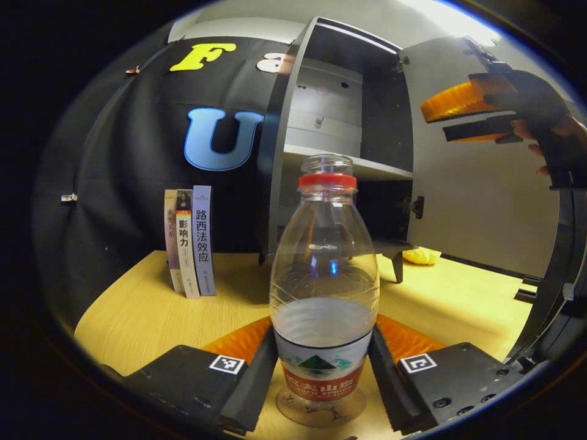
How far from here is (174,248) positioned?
1.181 ft

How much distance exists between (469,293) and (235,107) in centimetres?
110.7

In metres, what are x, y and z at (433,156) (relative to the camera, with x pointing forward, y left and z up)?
(0.357, -0.327, 0.177)

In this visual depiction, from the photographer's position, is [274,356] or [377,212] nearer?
[274,356]

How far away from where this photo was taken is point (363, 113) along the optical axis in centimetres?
63.4

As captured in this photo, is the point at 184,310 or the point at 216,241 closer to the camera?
the point at 184,310

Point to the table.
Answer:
[145, 311]

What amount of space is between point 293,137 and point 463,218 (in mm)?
558

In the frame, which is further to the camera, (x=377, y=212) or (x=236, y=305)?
(x=377, y=212)

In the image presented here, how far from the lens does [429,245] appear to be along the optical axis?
377mm

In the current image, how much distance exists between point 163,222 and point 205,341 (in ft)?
1.843

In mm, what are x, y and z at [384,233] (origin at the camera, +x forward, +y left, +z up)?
(536, -269, -47)

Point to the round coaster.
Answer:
[347,416]

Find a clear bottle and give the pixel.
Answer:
(324, 269)

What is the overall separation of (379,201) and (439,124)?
321 mm

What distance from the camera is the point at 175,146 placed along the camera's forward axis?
602 millimetres

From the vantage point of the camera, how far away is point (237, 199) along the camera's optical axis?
28.14 inches

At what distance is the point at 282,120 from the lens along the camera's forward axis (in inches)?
12.24

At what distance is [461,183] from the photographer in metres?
0.291

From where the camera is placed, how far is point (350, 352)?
0.078m

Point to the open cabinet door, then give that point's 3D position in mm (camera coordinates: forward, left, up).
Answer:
(482, 201), at (245, -361, 43)
